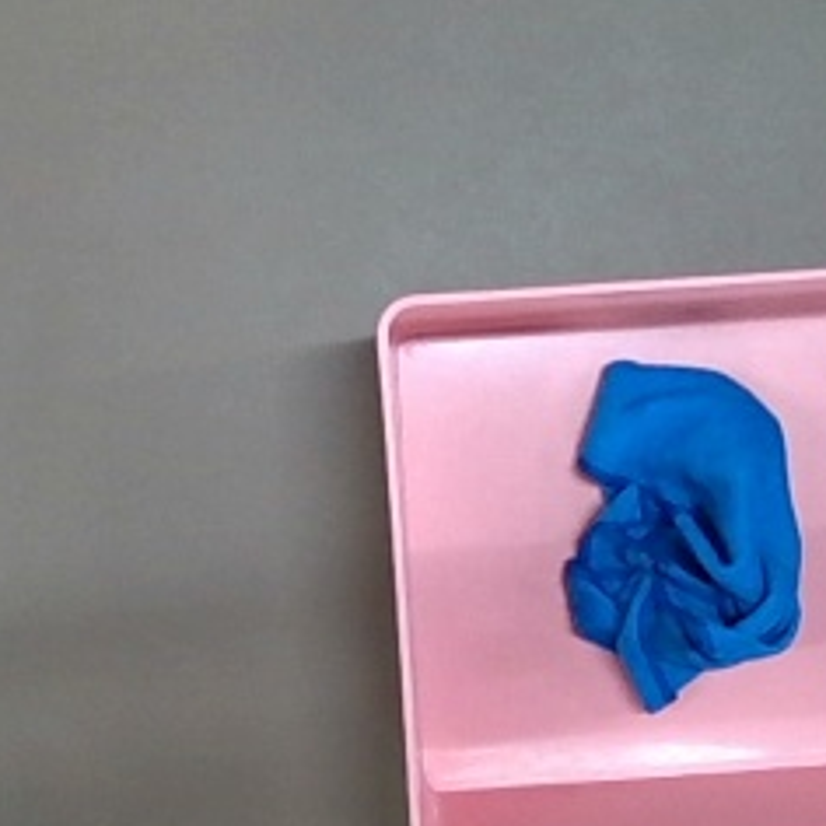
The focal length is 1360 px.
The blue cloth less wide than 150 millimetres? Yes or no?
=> Yes
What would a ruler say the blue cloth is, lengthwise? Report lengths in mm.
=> Approximately 143 millimetres.
